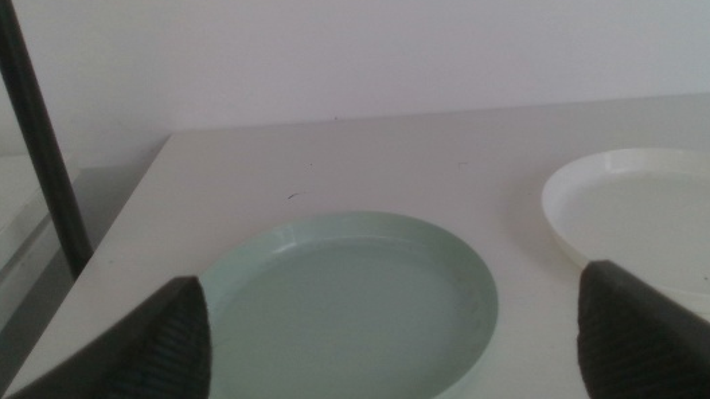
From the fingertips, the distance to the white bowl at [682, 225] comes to 38.4 cm.
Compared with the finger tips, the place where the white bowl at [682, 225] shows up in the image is higher.
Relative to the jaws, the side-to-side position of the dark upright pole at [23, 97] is 23.2 cm to the left.
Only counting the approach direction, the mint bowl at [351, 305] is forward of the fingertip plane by 22.0 cm.
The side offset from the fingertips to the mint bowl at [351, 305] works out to 2.2 cm to the left.
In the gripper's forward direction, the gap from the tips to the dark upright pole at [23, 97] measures 28.3 cm.
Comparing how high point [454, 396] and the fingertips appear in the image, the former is lower.
